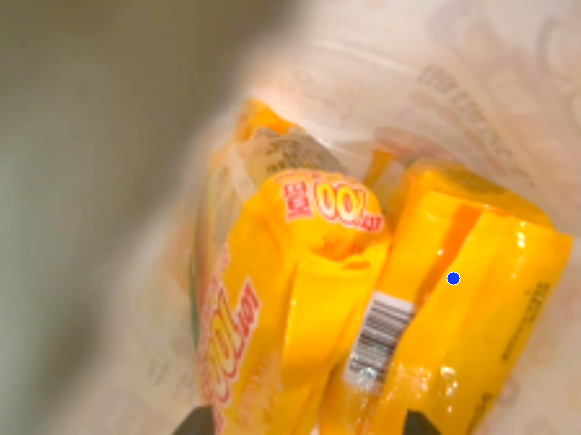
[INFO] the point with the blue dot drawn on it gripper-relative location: Right by 5.5 centimetres, up by 2.0 centimetres, forward by 3.9 centimetres
